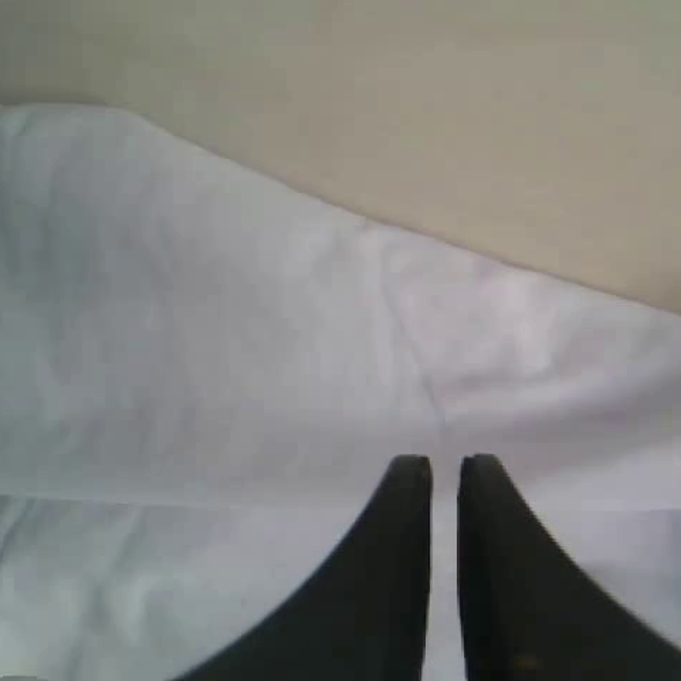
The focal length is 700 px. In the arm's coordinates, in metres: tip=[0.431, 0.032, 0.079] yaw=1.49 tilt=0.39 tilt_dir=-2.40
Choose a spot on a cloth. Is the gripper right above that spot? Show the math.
Cloth: at (223, 346)
Spot straight below the gripper: (530, 390)
Gap right in the image ~ -0.107 m
Gap up in the image ~ 0.007 m
Image right, in the arm's axes = (cos(yaw), sin(yaw)) = (cos(1.49), sin(1.49)) = (0.081, 0.997)
Image up, in the arm's axes = (-sin(yaw), cos(yaw)) = (-0.997, 0.081)
Move = gap right * image right + gap up * image up = -0.107 * (0.081, 0.997) + 0.007 * (-0.997, 0.081) = (-0.016, -0.106) m
New position = tip + move = (0.431, 0.032) + (-0.016, -0.106) = (0.415, -0.074) m
Length of the move = sqrt((-0.016)**2 + (-0.106)**2) = 0.107 m
Lined up (within 0.02 m)? 0.107 >= 0.02, so no
